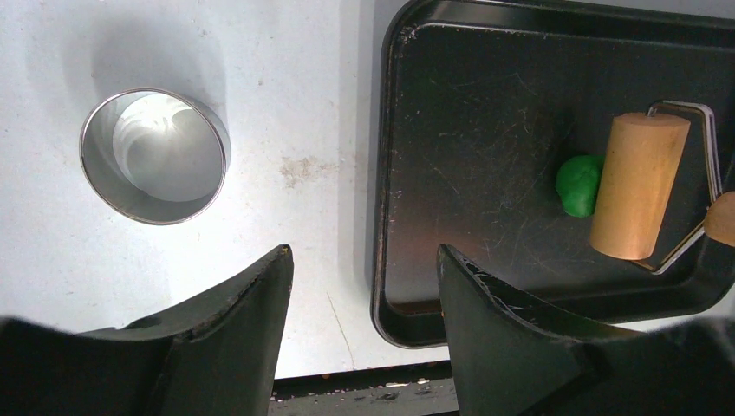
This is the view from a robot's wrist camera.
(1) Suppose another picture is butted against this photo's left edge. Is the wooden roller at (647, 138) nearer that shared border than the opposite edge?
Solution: no
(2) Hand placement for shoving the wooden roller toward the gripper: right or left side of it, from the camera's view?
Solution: right
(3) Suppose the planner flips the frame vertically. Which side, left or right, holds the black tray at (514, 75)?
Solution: right
